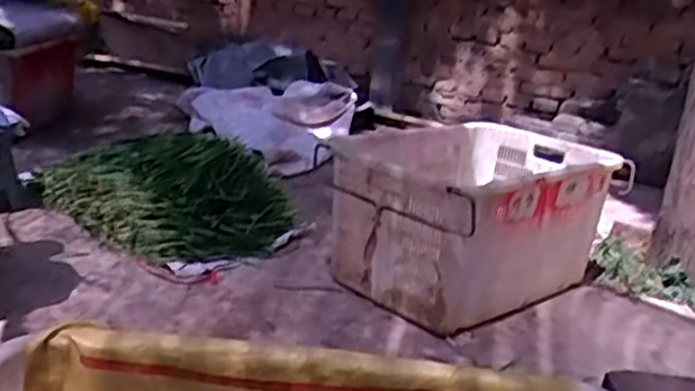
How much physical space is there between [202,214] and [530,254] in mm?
845

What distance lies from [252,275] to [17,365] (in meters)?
1.092

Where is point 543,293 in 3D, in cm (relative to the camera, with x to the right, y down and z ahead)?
(47.1, 23.6, 177.9)

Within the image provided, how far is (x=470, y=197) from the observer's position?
1407 mm

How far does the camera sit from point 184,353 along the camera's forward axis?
79.2cm

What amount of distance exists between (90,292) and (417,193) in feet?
2.604

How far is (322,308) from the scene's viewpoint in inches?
65.71

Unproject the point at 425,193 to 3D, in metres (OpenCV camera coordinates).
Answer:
(0.156, -0.003, 1.474)

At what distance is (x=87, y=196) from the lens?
2001 mm

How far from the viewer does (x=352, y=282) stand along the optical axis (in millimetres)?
1736

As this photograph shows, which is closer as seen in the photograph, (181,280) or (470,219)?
(470,219)

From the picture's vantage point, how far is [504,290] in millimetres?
1644

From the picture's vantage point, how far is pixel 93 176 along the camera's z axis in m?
2.015

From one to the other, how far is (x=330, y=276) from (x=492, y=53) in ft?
4.337

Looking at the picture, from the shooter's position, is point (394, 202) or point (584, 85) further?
point (584, 85)

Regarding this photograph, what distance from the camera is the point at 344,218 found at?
5.551 ft

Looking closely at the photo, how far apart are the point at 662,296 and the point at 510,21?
3.775 feet

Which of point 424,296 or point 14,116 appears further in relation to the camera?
point 14,116

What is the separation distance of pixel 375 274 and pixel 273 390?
90.9 centimetres

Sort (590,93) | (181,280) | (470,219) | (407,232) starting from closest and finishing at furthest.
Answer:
(470,219), (407,232), (181,280), (590,93)

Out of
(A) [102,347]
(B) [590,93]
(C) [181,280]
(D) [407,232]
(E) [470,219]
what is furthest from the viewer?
(B) [590,93]

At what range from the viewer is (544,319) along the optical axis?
66.96 inches

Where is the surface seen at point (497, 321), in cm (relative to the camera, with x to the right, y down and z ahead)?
(34.7, 29.2, 170.9)
